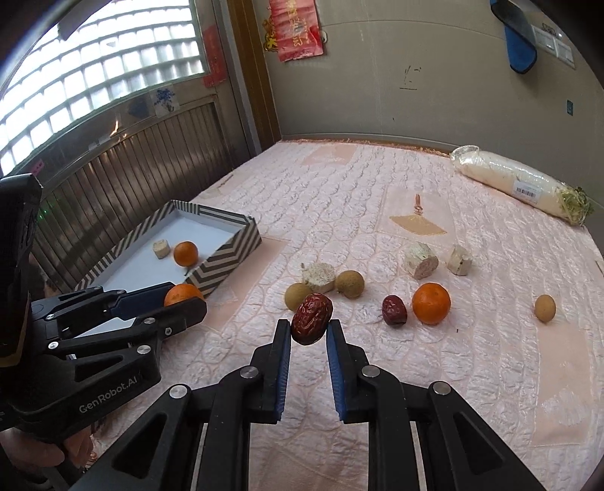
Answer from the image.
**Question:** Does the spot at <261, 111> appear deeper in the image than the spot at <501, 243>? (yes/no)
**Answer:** Yes

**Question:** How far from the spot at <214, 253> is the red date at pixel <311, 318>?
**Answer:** Approx. 6.0 inches

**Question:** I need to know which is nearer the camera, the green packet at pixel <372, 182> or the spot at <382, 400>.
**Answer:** Green packet not found

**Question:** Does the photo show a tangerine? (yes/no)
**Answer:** Yes

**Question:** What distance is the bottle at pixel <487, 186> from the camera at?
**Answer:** Not found

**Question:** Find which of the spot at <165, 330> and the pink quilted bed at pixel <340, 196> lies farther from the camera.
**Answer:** The pink quilted bed at pixel <340, 196>

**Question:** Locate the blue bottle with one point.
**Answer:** Not in frame

